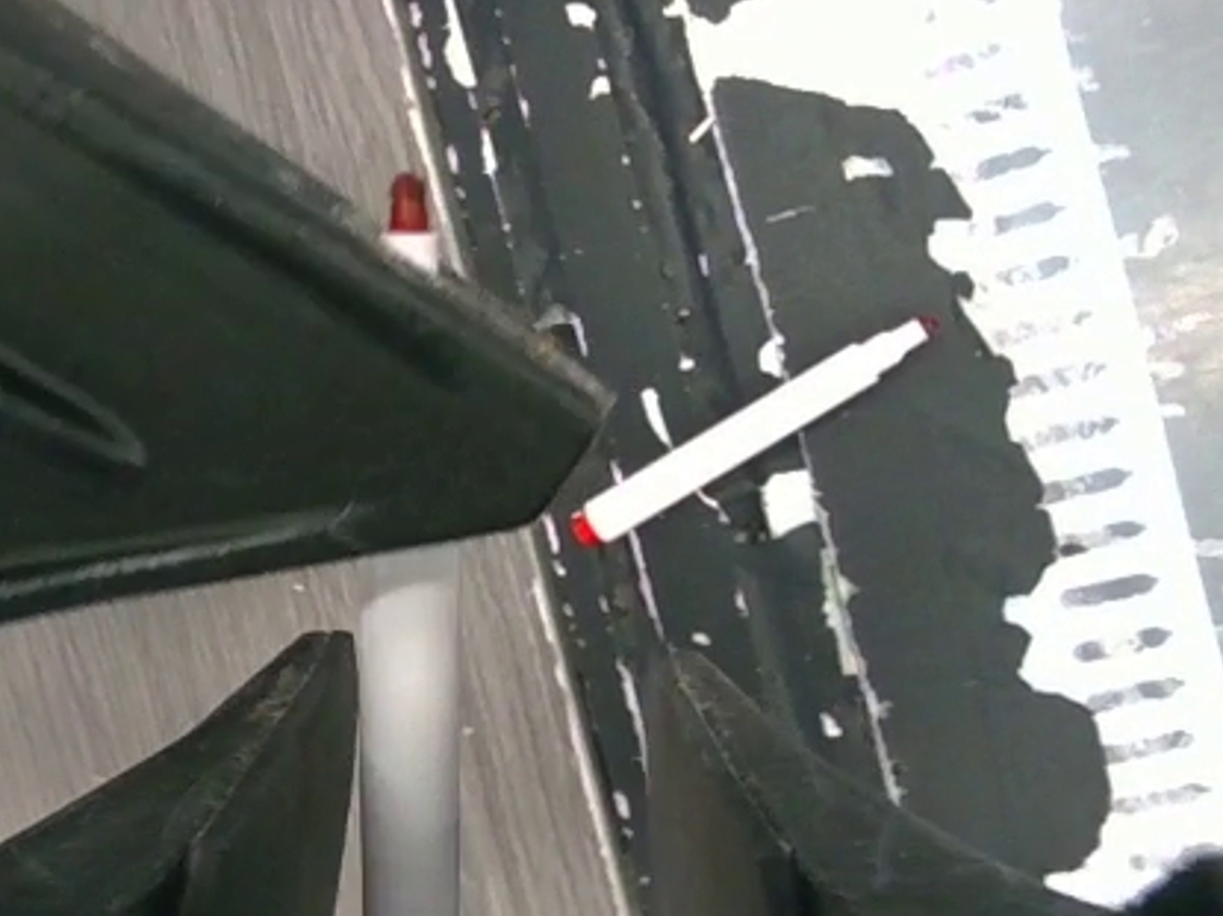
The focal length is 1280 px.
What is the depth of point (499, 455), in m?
0.102
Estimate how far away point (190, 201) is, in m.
0.091
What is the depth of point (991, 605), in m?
0.259
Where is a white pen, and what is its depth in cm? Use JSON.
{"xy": [847, 372], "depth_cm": 26.0}
